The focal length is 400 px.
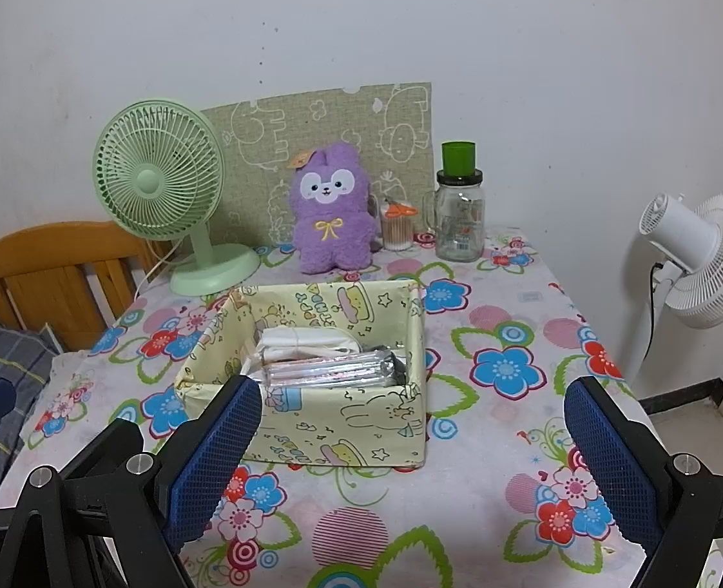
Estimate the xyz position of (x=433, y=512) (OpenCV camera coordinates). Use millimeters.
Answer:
(51, 170, 271)

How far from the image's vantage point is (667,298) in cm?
61.6

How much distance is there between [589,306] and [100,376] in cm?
96.8

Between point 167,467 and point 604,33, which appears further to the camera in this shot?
point 604,33

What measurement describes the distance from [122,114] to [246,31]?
28.3 cm

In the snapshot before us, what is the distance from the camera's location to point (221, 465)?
0.287 feet

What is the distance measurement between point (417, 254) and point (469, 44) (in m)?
0.385

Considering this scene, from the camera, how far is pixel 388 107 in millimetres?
639

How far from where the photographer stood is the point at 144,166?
47.1 cm

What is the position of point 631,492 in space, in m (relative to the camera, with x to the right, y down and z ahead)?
(0.055, 0.043, 0.061)

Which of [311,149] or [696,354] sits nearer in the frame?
[311,149]

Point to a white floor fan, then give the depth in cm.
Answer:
(705, 267), 52.5 cm

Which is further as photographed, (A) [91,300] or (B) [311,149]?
(A) [91,300]

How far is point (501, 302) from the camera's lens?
1.660ft

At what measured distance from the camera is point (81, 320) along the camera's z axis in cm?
87.6

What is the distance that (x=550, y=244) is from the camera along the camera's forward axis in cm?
74.5

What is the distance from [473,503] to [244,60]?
28.76 inches

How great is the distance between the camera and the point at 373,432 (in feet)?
0.941
